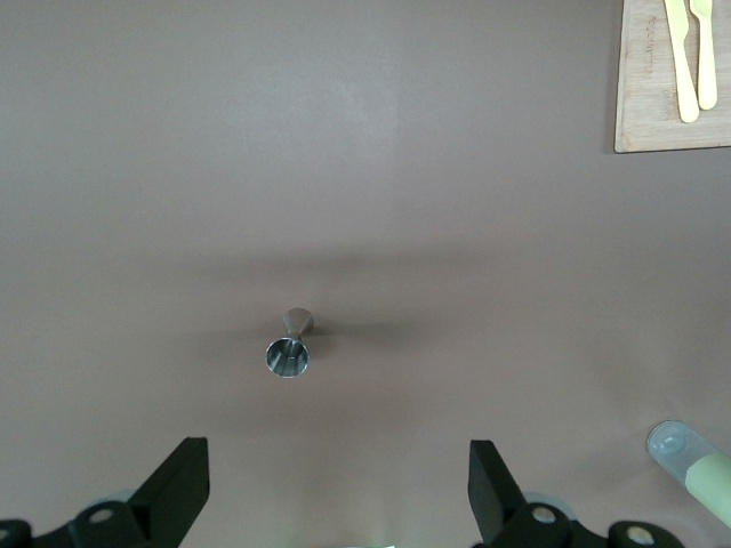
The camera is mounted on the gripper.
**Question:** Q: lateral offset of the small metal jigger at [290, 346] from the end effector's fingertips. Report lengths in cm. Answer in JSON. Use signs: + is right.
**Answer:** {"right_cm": -7.8}

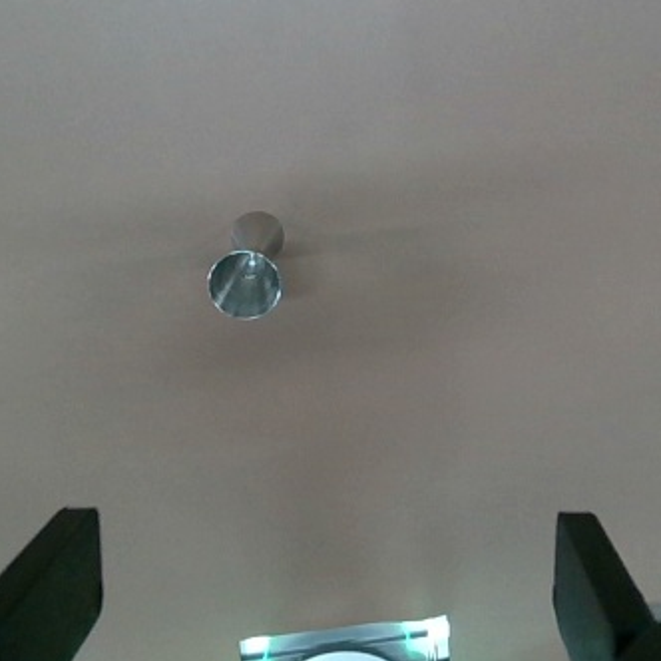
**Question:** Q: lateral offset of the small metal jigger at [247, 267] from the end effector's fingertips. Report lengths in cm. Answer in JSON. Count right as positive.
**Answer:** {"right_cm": -7.8}

